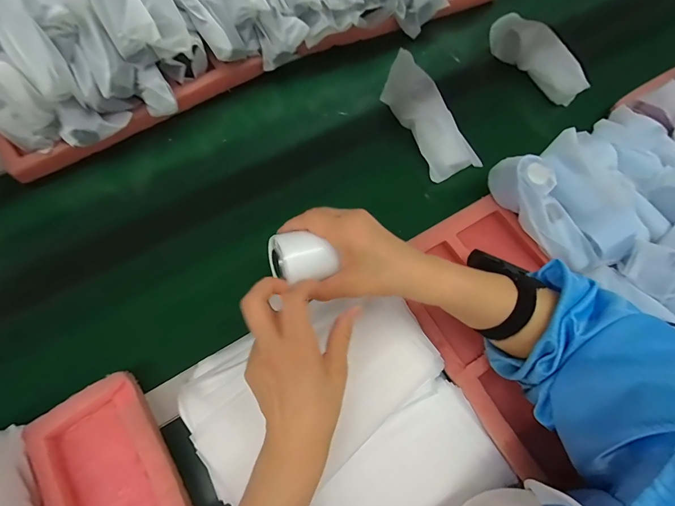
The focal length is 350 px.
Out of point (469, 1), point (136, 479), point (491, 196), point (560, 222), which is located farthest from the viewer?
point (469, 1)

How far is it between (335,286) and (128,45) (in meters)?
0.45

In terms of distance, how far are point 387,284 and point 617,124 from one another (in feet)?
1.39

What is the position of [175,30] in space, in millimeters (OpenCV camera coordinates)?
(-236, -325, 514)

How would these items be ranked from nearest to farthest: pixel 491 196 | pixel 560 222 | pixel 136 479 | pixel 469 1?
pixel 136 479 < pixel 560 222 < pixel 491 196 < pixel 469 1

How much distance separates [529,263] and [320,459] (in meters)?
0.36

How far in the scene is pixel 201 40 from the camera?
1.816 feet

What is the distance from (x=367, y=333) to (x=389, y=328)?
2.5cm

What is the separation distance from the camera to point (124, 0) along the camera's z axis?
479mm

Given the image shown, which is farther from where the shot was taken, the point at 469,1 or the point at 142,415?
the point at 469,1

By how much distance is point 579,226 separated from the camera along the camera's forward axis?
421mm

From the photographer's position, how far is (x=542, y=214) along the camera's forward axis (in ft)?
1.39

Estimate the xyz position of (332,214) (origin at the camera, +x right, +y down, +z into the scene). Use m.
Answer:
(-0.005, -0.035, 0.315)

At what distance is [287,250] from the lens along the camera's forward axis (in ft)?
0.99

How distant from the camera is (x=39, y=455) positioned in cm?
34.4

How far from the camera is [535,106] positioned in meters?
0.62

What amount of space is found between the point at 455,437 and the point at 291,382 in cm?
22.3

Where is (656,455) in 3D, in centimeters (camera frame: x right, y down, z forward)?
(20.4, 13.0, 21.6)

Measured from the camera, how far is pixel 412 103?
1.654 ft

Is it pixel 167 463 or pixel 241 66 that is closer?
pixel 167 463

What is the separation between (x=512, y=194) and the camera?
0.44 meters

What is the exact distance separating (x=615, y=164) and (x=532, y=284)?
247mm

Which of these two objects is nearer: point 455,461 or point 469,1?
point 455,461
